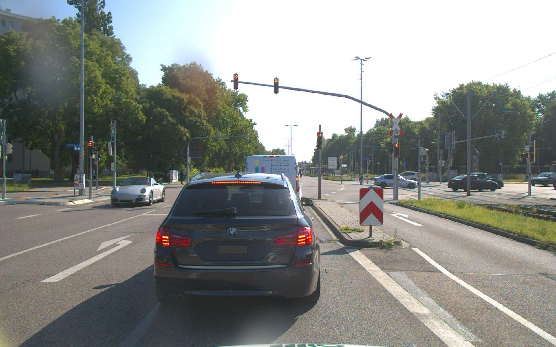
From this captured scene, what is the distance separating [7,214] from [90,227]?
290 inches

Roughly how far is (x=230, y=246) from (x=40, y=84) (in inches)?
1921

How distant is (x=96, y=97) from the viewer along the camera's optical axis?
1849 inches

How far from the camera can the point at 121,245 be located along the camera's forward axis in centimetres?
976

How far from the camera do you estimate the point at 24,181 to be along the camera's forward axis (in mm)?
50173

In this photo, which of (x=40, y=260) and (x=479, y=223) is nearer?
(x=40, y=260)

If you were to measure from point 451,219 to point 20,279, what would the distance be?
12.8m

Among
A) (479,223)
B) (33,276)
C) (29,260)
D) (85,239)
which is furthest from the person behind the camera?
(479,223)

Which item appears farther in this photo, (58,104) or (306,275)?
(58,104)

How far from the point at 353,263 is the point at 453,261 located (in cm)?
184

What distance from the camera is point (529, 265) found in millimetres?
8026

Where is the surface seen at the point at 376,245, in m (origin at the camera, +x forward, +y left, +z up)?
(9.49, -1.90, -1.44)

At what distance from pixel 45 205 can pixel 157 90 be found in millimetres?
37079

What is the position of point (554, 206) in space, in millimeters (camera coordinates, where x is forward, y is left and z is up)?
(23576, -13710, -1739)

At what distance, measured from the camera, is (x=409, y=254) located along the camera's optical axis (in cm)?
865

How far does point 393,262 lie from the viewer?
8.00 meters

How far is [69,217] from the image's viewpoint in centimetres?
1640

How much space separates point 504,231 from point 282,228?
971cm

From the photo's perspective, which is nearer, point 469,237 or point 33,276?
point 33,276

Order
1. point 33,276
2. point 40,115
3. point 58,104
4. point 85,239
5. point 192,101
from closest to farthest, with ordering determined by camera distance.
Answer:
point 33,276 → point 85,239 → point 58,104 → point 40,115 → point 192,101

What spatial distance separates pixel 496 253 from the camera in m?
9.02

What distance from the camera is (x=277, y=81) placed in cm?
2658

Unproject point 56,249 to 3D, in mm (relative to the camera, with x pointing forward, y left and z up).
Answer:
(9431, 4566, -1512)
